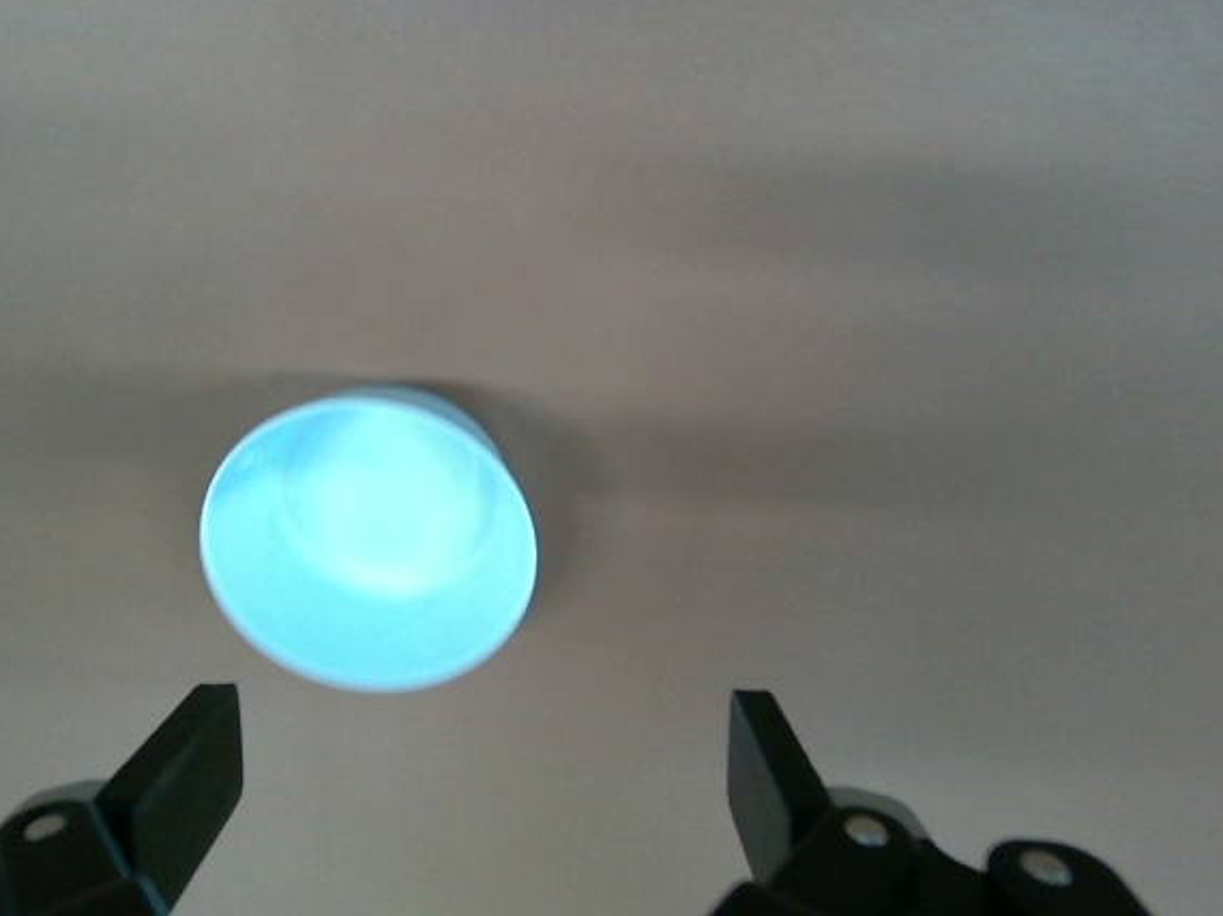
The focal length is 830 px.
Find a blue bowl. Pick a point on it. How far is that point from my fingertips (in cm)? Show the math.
Where the fingertips would meet: at (493, 706), depth ≈ 16.4 cm
Blue bowl: at (367, 545), depth ≈ 34.4 cm
Forward = object depth − fingertip depth = 34.4 − 16.4 = 18.0 cm
Right of the fingertips ≈ -6.4 cm
Down from the fingertips ≈ -0.1 cm
Straight-line distance = √(forward² + right² + down²) = √(18.0² + (-6.4)² + (-0.1)²) = 19.1 cm
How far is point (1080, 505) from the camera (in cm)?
33.9
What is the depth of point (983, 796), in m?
0.40
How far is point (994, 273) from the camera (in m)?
0.30
